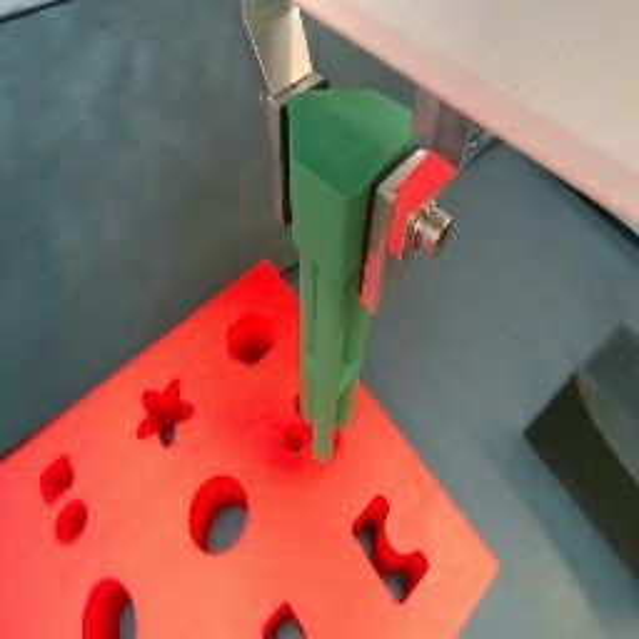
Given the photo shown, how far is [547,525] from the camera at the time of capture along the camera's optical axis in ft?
0.918

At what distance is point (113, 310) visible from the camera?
315mm

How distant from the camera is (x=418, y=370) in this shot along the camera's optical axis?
33.5 cm

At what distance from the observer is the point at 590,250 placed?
398 millimetres

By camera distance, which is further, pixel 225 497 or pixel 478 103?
pixel 225 497

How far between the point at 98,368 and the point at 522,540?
337 mm

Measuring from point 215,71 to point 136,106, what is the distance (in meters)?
0.069

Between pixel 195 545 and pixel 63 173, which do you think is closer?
pixel 195 545

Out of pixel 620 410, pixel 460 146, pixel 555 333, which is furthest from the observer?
pixel 555 333

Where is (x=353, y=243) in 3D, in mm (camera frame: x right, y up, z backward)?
(13, 18, -122)

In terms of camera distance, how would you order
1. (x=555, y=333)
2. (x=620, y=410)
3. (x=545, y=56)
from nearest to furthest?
(x=545, y=56)
(x=620, y=410)
(x=555, y=333)

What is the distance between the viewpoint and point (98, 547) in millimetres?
225

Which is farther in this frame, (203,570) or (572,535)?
(572,535)

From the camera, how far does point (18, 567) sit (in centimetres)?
22.0

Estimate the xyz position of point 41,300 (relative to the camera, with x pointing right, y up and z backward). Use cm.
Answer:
(-20.5, 1.2, -29.3)

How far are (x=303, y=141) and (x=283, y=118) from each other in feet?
0.045

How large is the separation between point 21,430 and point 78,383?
0.152 feet

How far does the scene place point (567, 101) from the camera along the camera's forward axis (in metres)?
0.061

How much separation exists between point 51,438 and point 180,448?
8.7 centimetres

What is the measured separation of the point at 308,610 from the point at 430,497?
0.287 ft

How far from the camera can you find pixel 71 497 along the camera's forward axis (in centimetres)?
23.7

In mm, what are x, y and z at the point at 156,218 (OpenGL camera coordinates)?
(-128, 64, -321)

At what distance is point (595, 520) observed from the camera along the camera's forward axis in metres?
0.277
